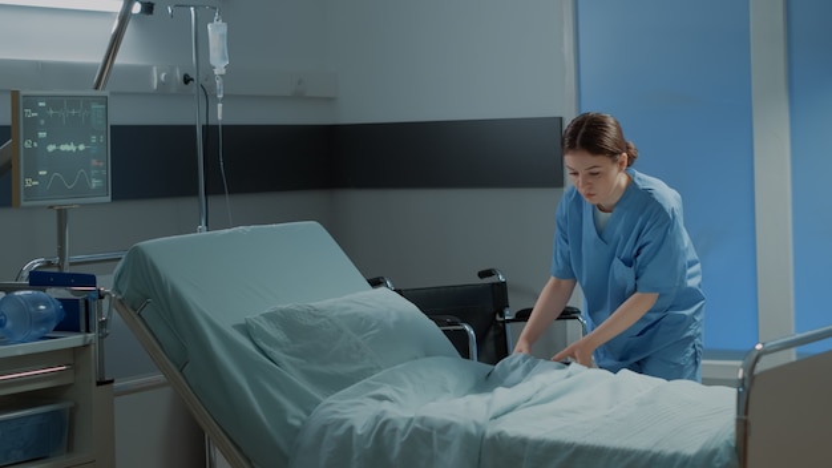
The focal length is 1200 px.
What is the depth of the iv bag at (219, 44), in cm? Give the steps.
Opposite edges: (217, 21), (220, 74)
True span ~ 18.9 cm
Apparent span = sqrt((220 - 217)**2 + (74 - 21)**2) = 53 px
Depth = focal length * true span / apparent span = 1200 * 18.9 / 53 = 427.9 cm
